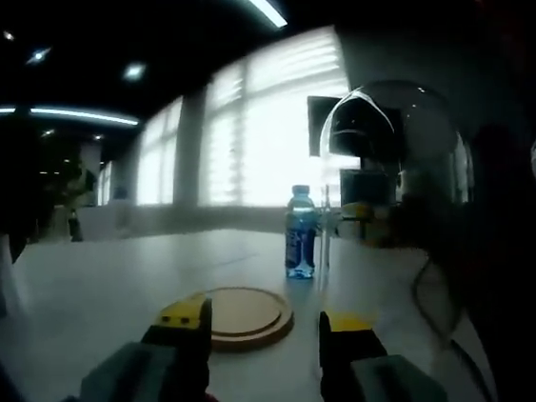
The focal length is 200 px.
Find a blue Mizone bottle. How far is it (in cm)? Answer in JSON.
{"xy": [301, 214], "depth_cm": 45.4}
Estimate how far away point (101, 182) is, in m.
3.896
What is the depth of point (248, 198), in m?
2.014
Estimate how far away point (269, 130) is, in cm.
183.5
